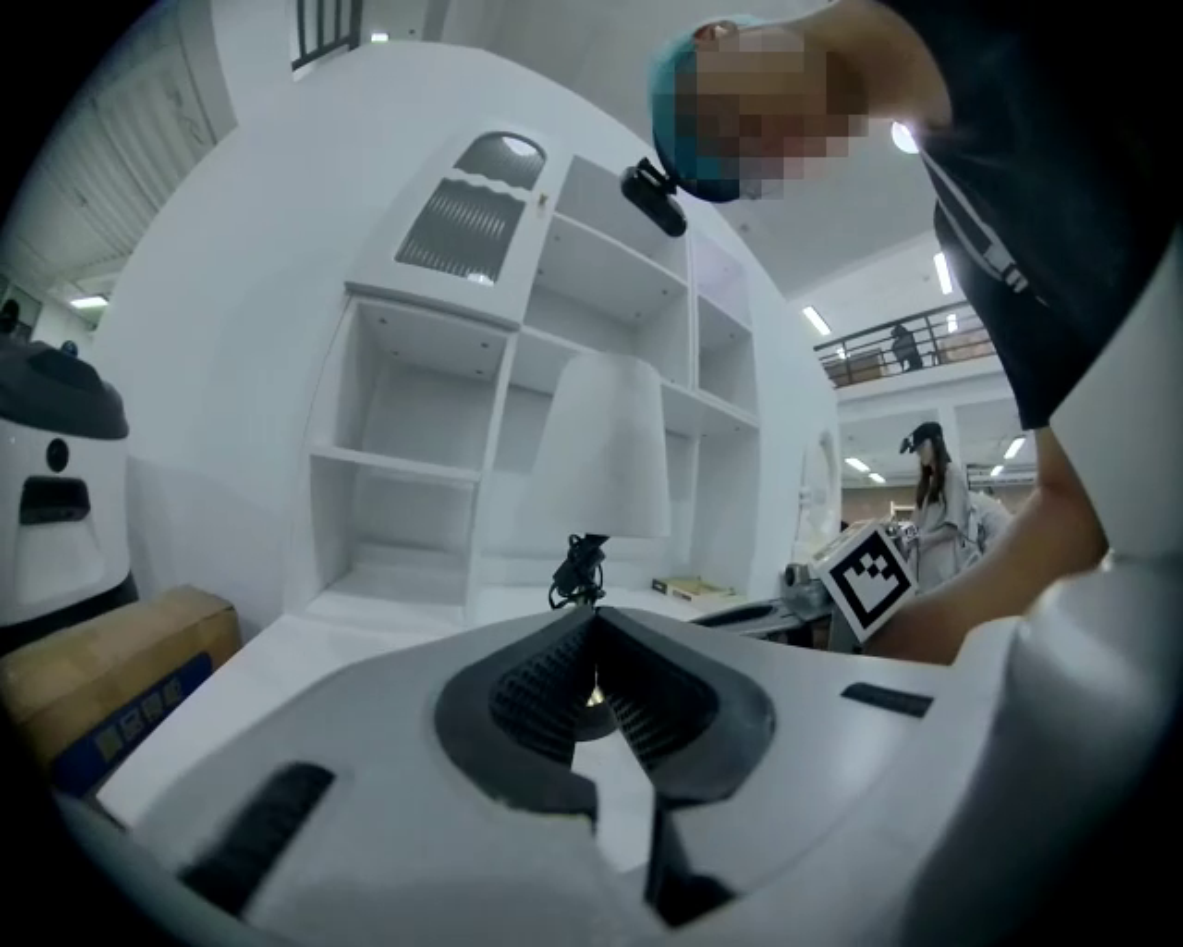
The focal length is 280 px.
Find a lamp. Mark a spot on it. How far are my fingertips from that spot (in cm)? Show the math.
Where the fingertips would meet: pixel (610, 597), depth ≈ 11.0 cm
Lamp: pixel (609, 470), depth ≈ 22.9 cm
Ahead = object depth − fingertip depth = 22.9 − 11.0 = 11.9 cm
Right of the fingertips ≈ 0.7 cm
Down from the fingertips ≈ -5.2 cm
Distance = √(ahead² + right² + down²) = √(11.9² + 0.7² + (-5.2)²) = 13.0 cm
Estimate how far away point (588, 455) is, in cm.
23.2
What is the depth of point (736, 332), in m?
0.76
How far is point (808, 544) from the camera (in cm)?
121.6
